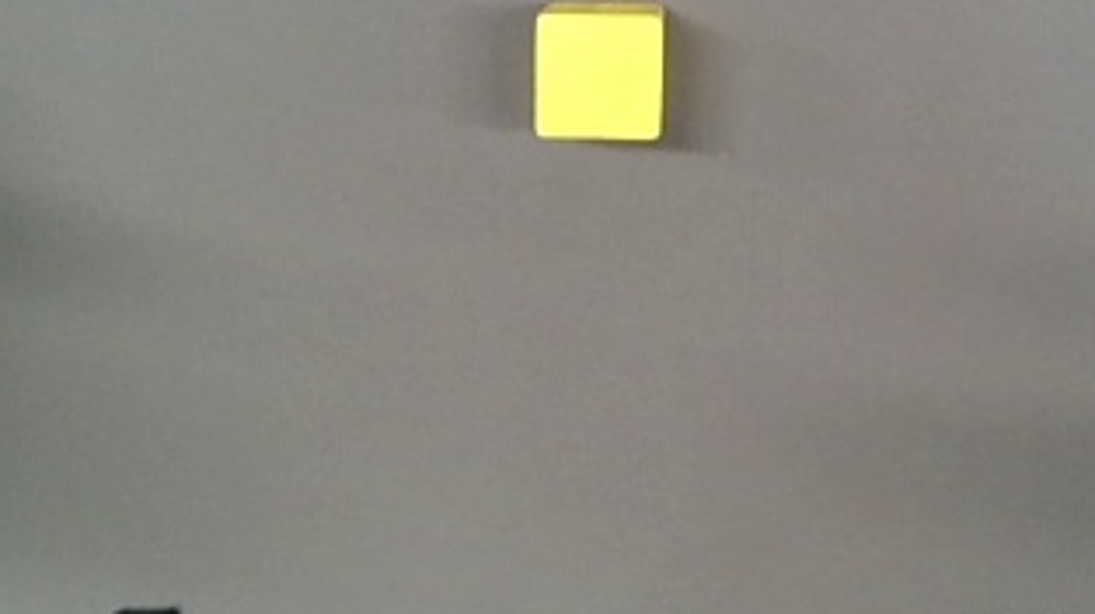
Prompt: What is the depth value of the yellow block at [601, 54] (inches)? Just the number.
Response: 20.8

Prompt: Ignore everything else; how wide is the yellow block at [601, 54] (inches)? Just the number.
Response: 2.0

